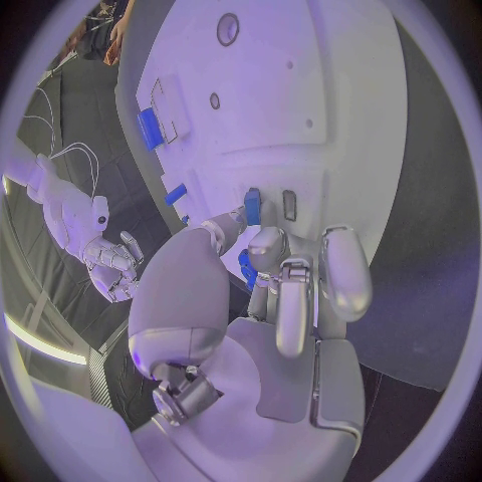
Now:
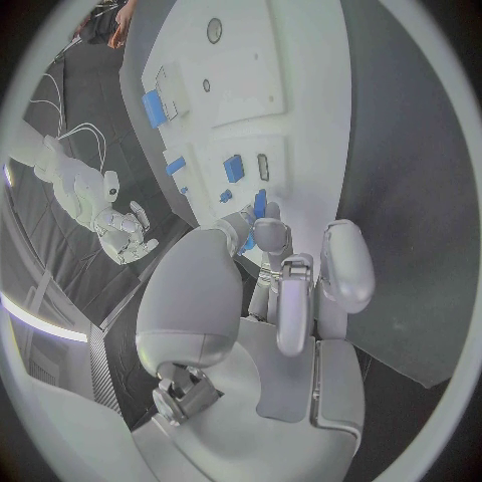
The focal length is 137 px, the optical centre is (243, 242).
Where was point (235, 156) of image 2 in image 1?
[251, 189]
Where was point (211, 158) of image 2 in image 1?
[219, 188]
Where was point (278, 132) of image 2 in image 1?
[312, 164]
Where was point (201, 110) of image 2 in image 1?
[207, 132]
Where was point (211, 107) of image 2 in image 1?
[221, 129]
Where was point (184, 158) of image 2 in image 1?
[185, 185]
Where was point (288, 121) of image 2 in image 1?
[327, 152]
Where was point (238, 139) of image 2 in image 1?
[257, 169]
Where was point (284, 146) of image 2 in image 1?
[321, 184]
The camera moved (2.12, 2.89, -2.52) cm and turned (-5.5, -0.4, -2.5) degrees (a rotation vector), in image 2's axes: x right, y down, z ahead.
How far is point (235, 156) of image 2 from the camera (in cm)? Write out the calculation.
Match in image 1: (251, 189)
Lens distortion: too large to triangulate
Depth ~ 14.6 cm
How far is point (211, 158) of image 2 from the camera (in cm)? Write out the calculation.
Match in image 1: (219, 188)
Lens distortion: too large to triangulate
Depth ~ 18.8 cm
